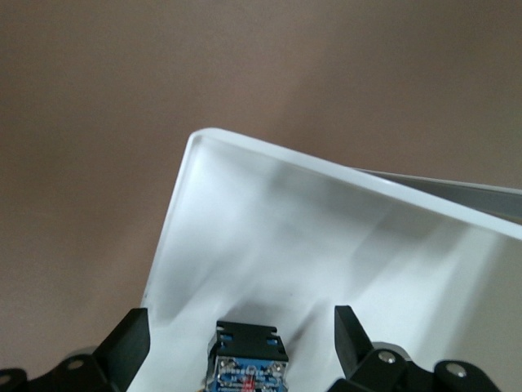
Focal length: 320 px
The left-right offset of the metal screw at pixel (455, 369) with respect to the end effector is 68 mm to the right.
